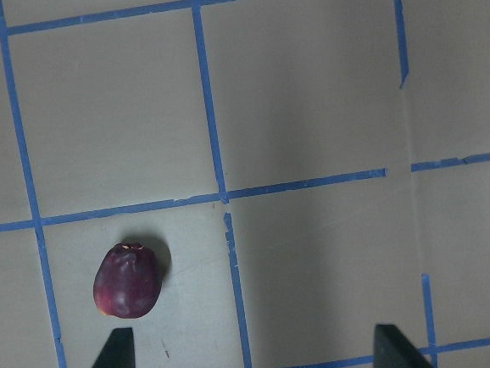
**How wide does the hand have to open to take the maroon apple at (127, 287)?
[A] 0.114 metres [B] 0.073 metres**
[B]

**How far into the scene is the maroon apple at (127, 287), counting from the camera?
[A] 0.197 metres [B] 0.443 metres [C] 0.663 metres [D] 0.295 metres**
[B]

